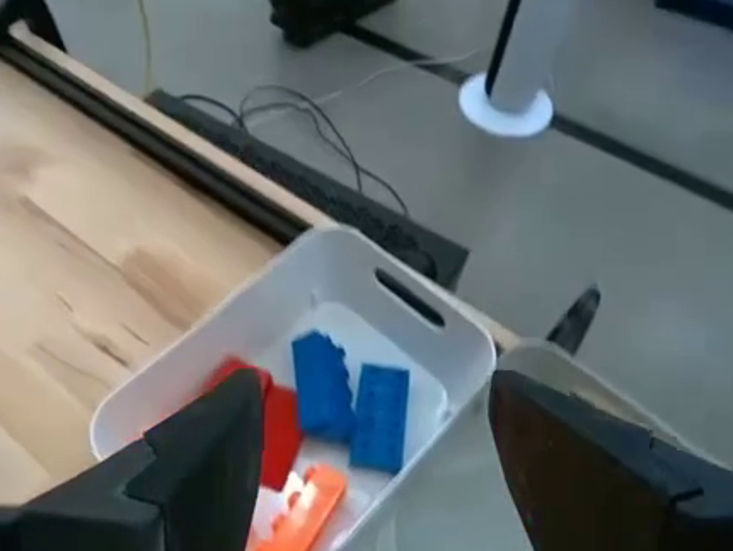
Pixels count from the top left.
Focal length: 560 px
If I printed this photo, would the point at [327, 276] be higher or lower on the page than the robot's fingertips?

higher

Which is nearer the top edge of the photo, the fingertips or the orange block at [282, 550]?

the fingertips

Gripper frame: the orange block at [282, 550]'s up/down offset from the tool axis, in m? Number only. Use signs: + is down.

0.174

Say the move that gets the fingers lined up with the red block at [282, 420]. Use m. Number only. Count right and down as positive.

(-0.042, 0.138)

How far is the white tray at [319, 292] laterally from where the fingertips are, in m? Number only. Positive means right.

-0.020

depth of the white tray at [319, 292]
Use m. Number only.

0.398

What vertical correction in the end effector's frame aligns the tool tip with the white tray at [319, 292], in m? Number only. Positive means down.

0.081

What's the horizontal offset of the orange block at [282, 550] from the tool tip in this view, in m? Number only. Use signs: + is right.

-0.037

